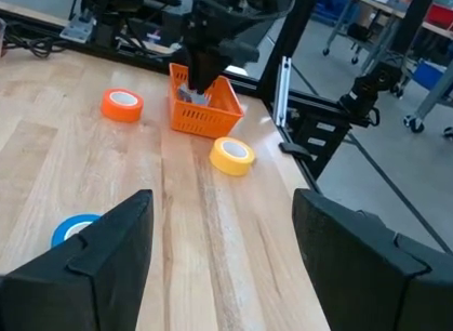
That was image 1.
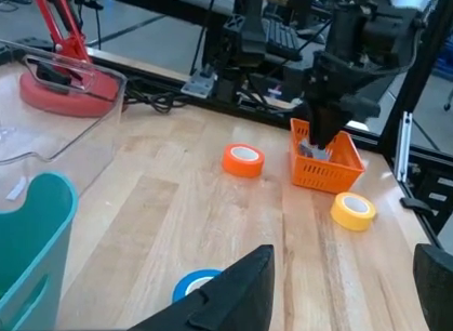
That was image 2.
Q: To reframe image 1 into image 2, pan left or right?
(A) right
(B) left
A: B
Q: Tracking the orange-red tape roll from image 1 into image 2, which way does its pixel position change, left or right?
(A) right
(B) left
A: A
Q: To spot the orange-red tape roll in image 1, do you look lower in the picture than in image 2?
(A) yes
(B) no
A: B
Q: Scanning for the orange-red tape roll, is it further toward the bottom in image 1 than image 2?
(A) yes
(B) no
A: B
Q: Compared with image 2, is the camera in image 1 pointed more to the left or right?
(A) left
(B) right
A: B
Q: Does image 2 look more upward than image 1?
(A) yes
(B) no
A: A
